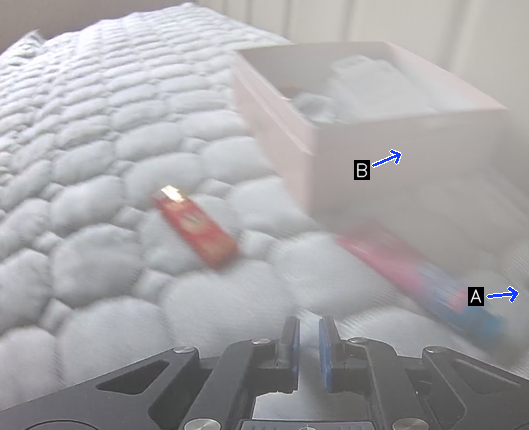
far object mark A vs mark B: Mark B.
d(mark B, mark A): 0.132 meters.
